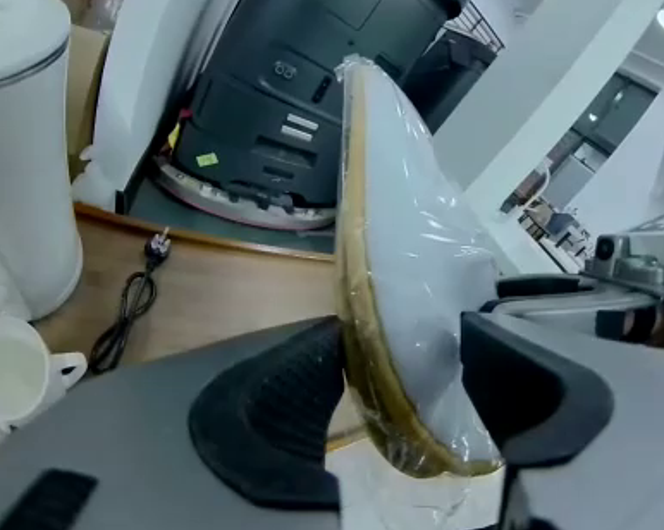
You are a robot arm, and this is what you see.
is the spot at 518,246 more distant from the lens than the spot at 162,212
Yep

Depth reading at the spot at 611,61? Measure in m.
Somewhere near 0.275 m.

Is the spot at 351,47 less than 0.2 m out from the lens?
Nope

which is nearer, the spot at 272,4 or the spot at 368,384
The spot at 368,384.

